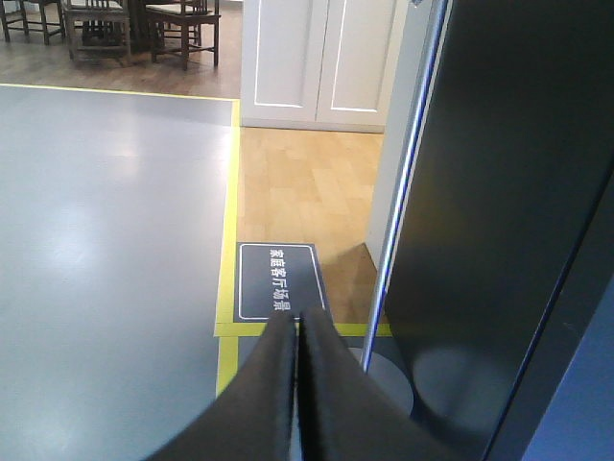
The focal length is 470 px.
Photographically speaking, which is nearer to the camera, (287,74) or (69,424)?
(69,424)

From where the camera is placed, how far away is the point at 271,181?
2356mm

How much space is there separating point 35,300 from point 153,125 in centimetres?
165.5

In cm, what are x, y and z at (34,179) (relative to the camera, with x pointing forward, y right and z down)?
(220.3, -121.5, -14.0)

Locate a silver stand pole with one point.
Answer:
(405, 171)

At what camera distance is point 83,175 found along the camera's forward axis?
227.9 centimetres

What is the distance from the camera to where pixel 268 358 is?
85mm

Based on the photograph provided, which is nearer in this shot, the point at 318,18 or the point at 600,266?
the point at 600,266

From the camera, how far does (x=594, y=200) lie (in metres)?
0.638

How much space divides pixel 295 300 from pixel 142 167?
126.7 centimetres

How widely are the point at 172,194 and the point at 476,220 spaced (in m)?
1.542

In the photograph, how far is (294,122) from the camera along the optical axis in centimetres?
307.9

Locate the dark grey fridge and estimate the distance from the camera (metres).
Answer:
[498,210], 0.859 metres

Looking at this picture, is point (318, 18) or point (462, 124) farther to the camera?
point (318, 18)

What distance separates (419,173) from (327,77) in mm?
1859

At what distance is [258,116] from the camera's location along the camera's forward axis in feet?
10.059

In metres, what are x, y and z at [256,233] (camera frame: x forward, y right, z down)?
(1.922, -0.165, 0.100)

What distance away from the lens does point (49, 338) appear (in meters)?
1.355

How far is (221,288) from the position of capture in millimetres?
1592

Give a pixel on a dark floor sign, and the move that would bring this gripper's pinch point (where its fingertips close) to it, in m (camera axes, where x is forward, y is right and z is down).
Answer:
(281, 280), offset (1.532, -0.055, 0.220)
